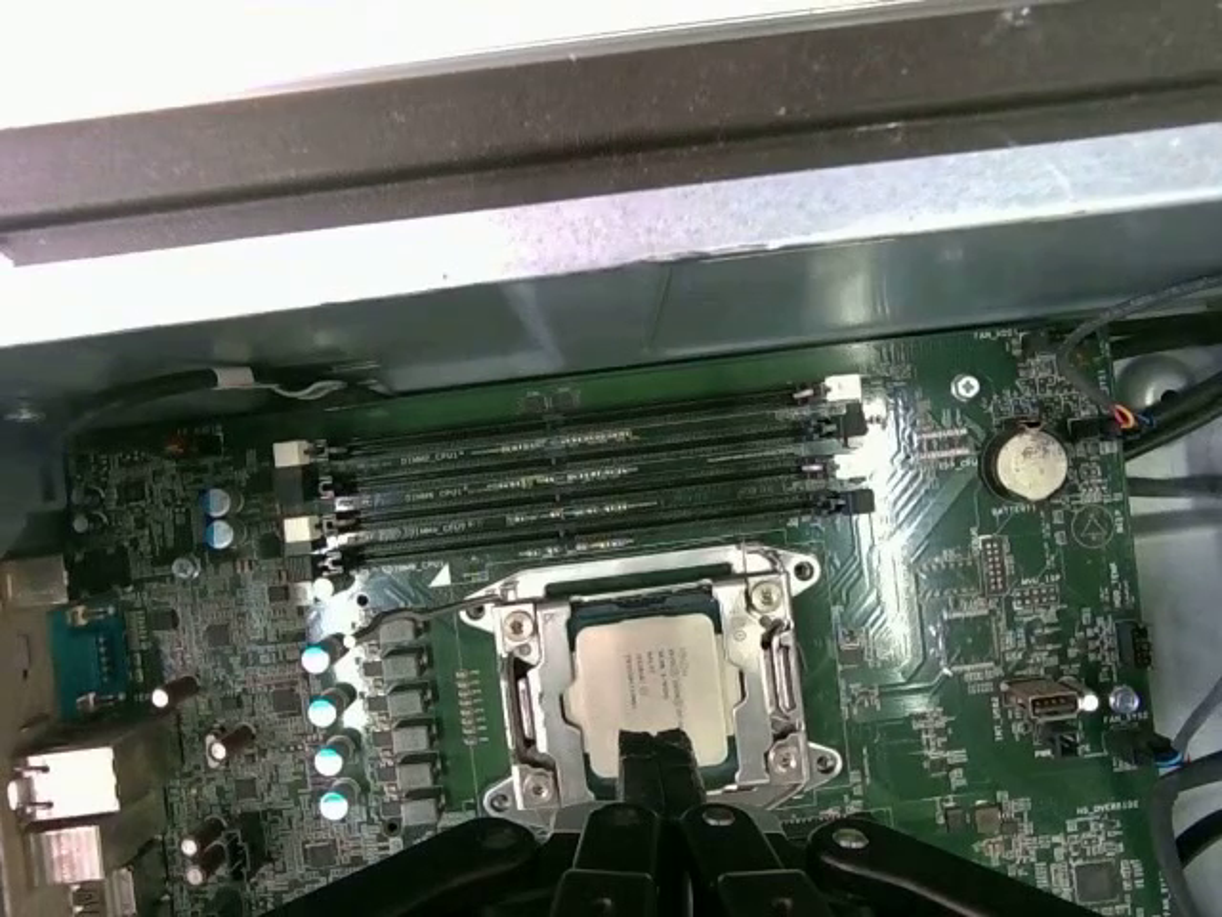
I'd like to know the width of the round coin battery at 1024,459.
That'd be about 2.3 centimeters.
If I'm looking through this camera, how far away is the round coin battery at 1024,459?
20.9 centimeters from the camera.
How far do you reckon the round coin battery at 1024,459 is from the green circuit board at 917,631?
I get 5.7 centimeters.
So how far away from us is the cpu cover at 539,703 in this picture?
20.9 centimeters, roughly.
